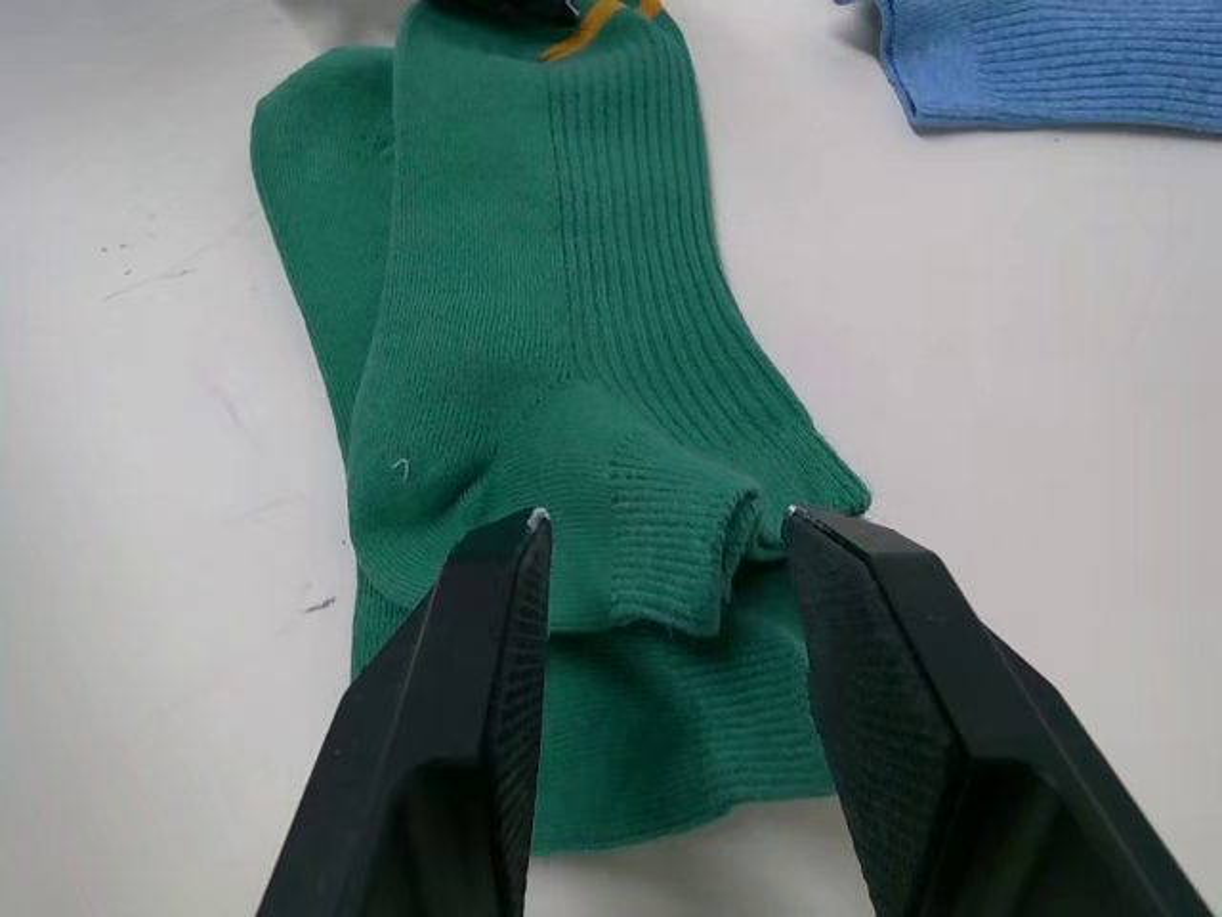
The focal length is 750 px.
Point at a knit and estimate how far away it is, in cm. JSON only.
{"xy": [485, 195], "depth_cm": 17.4}
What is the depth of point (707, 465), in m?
0.125
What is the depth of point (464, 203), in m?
0.173
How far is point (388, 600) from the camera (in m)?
0.132
